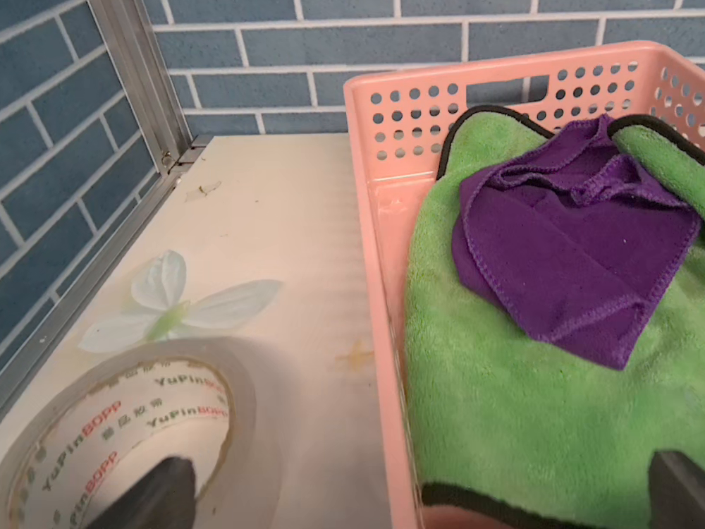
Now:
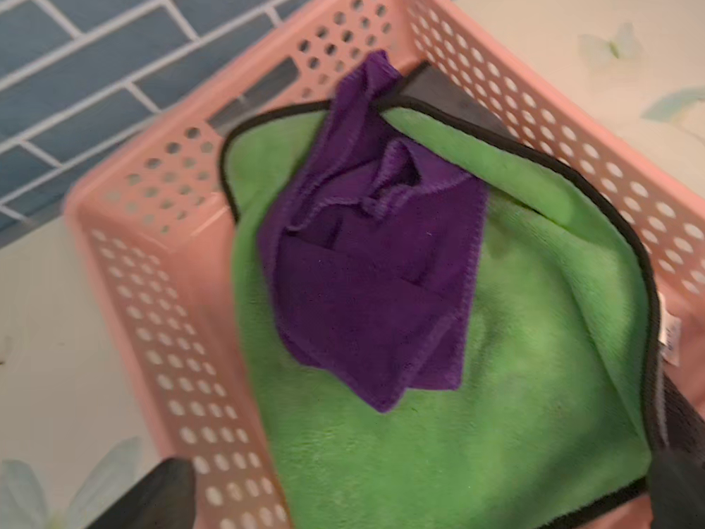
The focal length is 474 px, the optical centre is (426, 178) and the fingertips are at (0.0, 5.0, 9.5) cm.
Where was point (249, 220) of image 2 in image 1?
[452, 179]
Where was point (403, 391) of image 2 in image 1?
[564, 336]
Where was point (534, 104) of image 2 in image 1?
out of view
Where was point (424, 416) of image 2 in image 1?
[571, 382]
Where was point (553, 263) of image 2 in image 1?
out of view
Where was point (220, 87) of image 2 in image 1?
[490, 67]
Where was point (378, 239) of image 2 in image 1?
[572, 226]
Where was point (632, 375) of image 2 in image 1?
out of view
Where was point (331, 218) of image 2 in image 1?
[535, 194]
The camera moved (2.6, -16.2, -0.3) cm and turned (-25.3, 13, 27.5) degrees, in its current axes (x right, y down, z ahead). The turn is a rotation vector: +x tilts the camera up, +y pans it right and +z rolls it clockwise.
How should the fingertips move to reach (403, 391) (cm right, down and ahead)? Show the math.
In image 1: (564, 336)
Lens distortion: small
With the camera's turn undone = (564, 336) rotated by (25.3, -13, -27.5) degrees = (458, 75)
Shift in y = 75 - 391 = -316 px
Pixels from centre = 75 - 178 = -103 px
Depth = (focal length * move down - pixels from centre * move ahead) / shift = (474 * (-16.2) - (-103) * (-0.3)) / (-316) = (-7678.8 - 30.9) / (-316) = -7709.7 / (-316) = 24.4 cm
Right of the camera: about -1.2 cm
Down from the camera: about 10.2 cm
From the fingertips = (right, down, depth) - fingertips = (-1.2, 10.2, 24.4) - (0.0, 5.0, 9.5) = (-1.2, 5.2, 14.9) cm
Between the fingers? no
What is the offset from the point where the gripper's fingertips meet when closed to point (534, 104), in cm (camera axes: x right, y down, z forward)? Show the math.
In image 1: out of view, so can't triangulate
Depth by eye: about 26.1 cm
Right of the camera: about 5.9 cm
Down from the camera: about -3.8 cm
From the fingertips = (right, down, depth) - fingertips = (5.9, -3.8, 26.1) - (0.0, 5.0, 9.5) = (5.9, -8.8, 16.6) cm
Between the fingers? no
